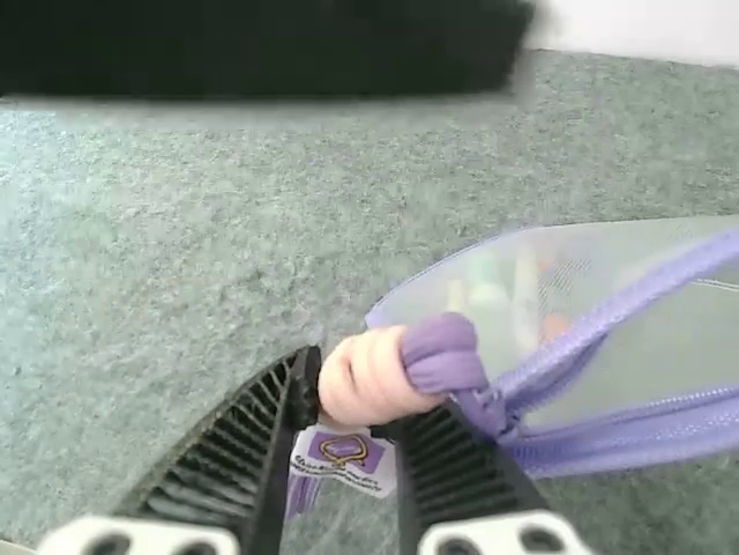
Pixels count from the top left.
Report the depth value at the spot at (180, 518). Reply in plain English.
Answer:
The spot at (180, 518) is at a depth of 7.7 cm.
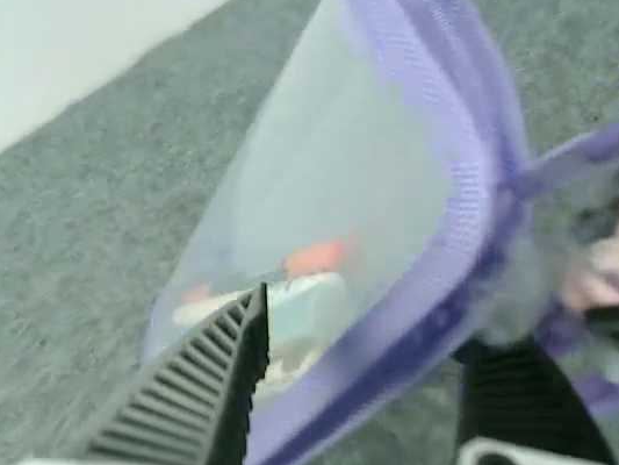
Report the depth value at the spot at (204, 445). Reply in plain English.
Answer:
The spot at (204, 445) is at a depth of 8.1 cm.
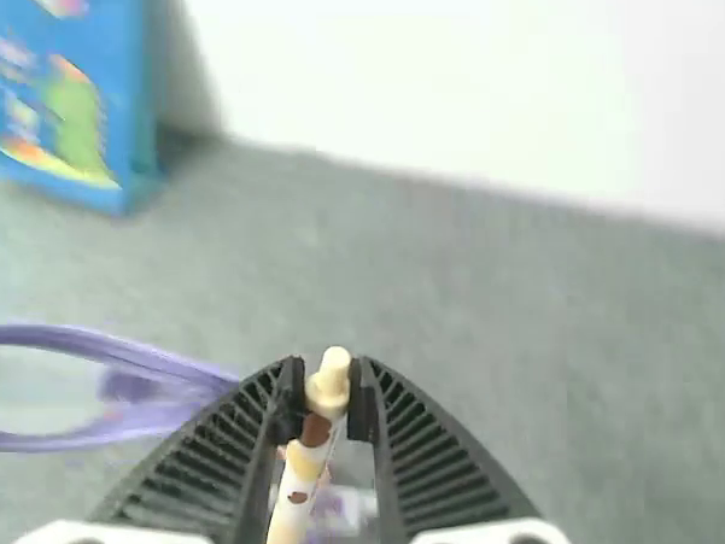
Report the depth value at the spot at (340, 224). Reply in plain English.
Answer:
The spot at (340, 224) is at a depth of 49.7 cm.
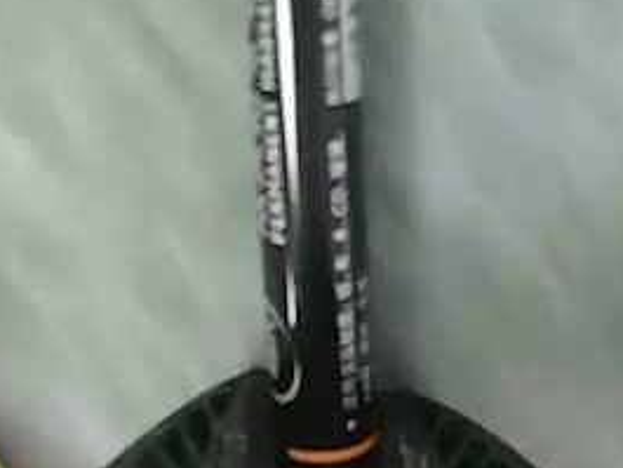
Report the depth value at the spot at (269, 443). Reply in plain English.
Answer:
The spot at (269, 443) is at a depth of 12.1 cm.
